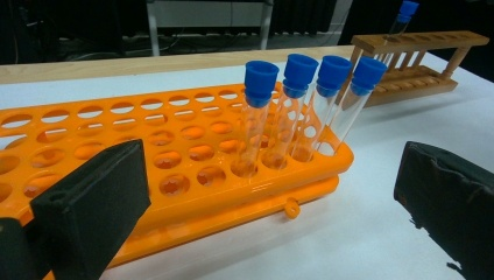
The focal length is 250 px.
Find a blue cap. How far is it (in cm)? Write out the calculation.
Position in the image: (261, 70)
Opposite edges: (258, 107), (262, 60)
Size in pixels = sqrt((262 - 258)^2 + (107 - 60)^2) = 47 px
Real size: about 2.3 cm
Depth = focal length * real size / size in pixels = 250 * 2.3 / 47 = 12.2 cm
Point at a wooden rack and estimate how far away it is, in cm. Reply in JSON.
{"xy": [410, 81], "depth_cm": 39.1}
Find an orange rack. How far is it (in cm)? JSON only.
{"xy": [206, 201], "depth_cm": 14.7}
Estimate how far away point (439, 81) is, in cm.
40.4
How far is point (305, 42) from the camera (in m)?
2.355
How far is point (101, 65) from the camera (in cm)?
38.3
